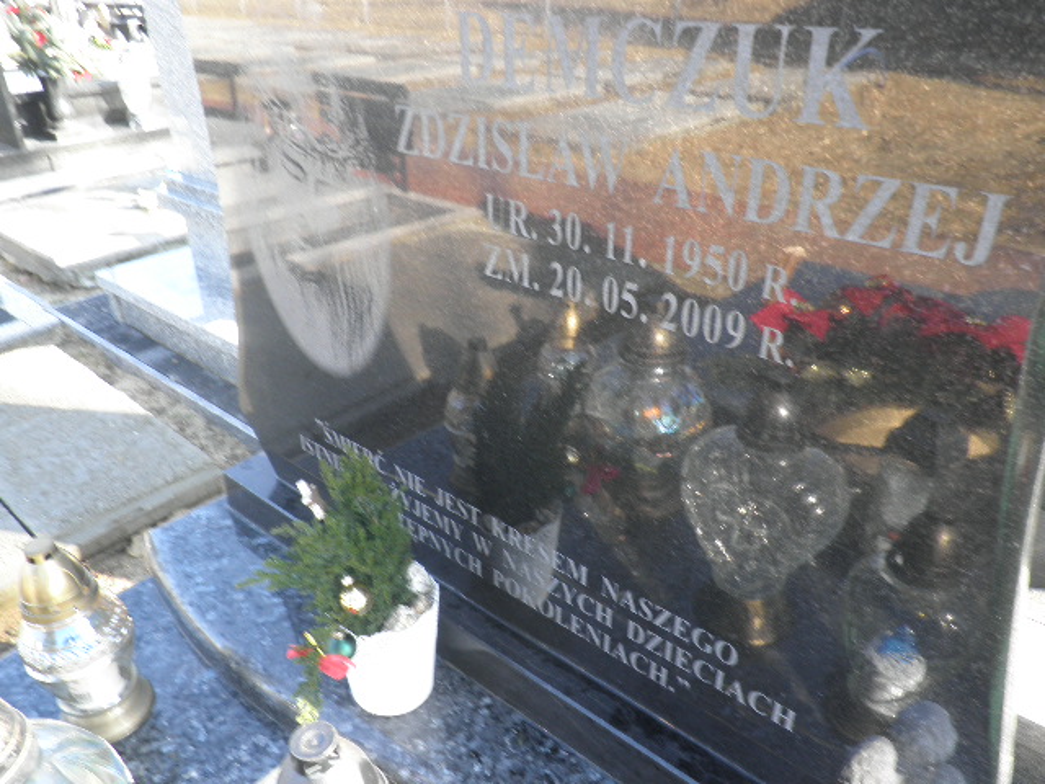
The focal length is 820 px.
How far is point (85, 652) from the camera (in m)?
0.89
